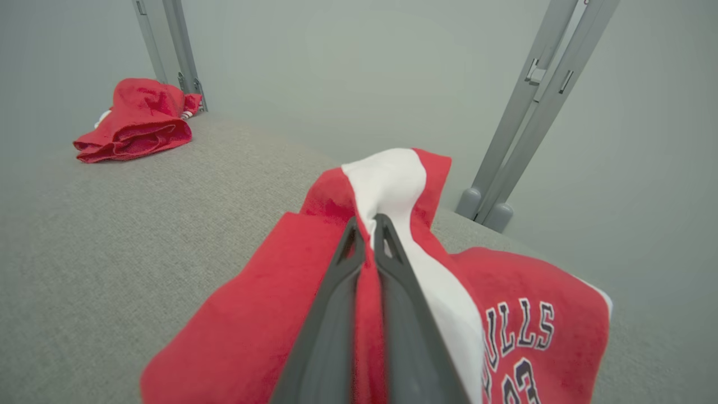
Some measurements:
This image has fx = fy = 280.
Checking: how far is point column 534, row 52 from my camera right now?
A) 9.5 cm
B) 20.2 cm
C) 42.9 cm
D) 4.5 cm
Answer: C)
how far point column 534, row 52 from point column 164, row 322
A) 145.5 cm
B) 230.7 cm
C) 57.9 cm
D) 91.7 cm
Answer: C)
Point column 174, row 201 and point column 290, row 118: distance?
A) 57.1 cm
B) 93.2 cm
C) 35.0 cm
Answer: A)
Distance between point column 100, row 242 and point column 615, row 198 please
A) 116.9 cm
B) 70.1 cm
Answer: B)
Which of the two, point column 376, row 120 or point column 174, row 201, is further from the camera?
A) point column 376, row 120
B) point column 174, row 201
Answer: A)
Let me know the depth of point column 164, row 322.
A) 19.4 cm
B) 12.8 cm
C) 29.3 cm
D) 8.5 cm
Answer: A)
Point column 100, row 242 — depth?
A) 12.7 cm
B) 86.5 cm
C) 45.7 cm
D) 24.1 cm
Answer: D)
